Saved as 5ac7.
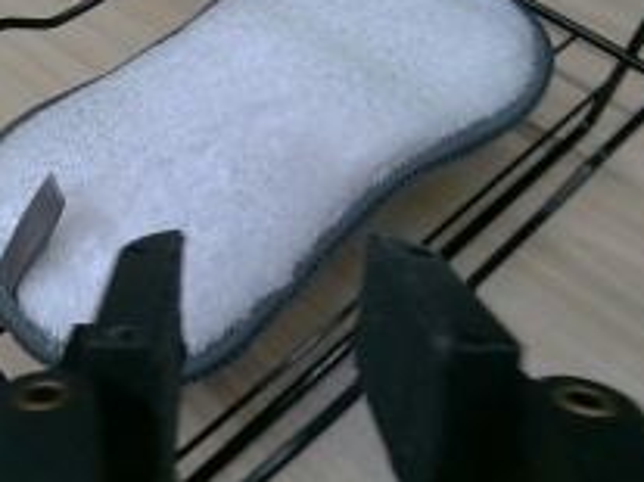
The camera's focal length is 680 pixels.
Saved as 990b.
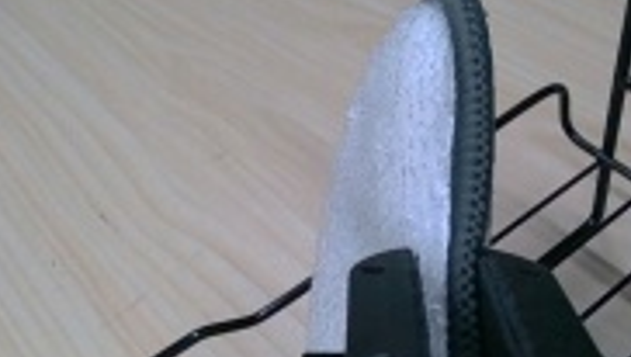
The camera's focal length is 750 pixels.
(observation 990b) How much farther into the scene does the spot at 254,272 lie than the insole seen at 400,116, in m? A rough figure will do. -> around 0.12 metres
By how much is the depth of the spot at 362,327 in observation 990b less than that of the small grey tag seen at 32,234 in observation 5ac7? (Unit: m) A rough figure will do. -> 0.07 metres
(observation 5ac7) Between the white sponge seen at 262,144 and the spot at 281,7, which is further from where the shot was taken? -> the spot at 281,7
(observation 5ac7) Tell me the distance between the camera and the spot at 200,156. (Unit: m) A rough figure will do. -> around 0.17 metres
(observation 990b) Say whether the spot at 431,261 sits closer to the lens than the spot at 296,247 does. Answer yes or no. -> yes
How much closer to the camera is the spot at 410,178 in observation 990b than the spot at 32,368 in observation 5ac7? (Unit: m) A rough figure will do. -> 0.05 metres
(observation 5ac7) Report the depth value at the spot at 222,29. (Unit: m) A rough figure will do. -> around 0.19 metres
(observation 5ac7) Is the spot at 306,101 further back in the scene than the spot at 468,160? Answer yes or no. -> no
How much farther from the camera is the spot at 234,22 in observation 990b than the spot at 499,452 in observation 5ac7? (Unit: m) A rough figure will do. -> 0.30 metres
